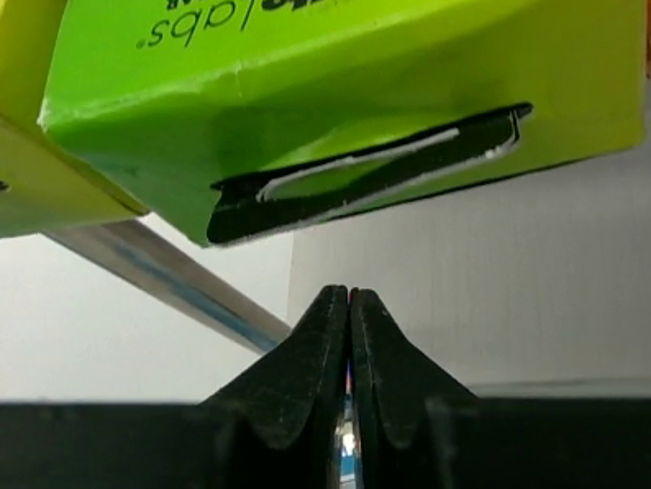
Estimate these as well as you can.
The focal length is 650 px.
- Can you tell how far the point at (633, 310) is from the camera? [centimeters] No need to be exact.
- Around 38 centimeters.
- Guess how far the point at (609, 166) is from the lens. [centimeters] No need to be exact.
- Around 42 centimeters.
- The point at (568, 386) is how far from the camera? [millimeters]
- Around 377 millimeters.
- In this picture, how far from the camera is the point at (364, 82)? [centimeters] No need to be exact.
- Around 9 centimeters.
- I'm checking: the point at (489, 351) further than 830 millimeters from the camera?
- No.
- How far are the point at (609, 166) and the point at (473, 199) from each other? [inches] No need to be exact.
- Around 4 inches.
